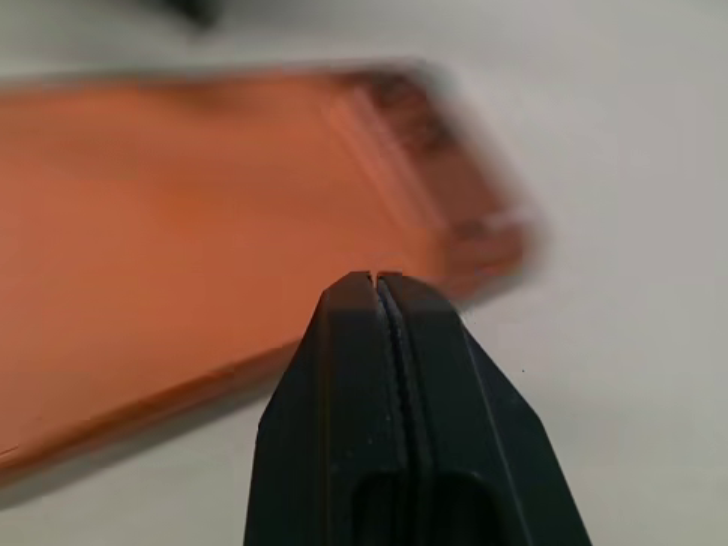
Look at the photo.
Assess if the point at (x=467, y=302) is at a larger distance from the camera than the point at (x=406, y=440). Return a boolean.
True
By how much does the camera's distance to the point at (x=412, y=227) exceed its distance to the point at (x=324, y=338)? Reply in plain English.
Along the depth axis, the point at (x=412, y=227) lies beyond the point at (x=324, y=338) by 9.4 cm.
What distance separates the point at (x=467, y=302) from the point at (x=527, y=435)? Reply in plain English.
Measured point to point, the point at (x=467, y=302) and the point at (x=527, y=435) are 9.9 cm apart.
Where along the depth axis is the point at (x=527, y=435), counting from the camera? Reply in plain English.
Measured from the camera, the point at (x=527, y=435) is 6.6 cm away.
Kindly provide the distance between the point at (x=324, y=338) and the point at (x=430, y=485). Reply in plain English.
The 3D distance between the point at (x=324, y=338) and the point at (x=430, y=485) comes to 2.1 cm.
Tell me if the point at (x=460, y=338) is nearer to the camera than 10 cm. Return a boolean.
True
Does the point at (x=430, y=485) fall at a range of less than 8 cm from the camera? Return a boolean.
True
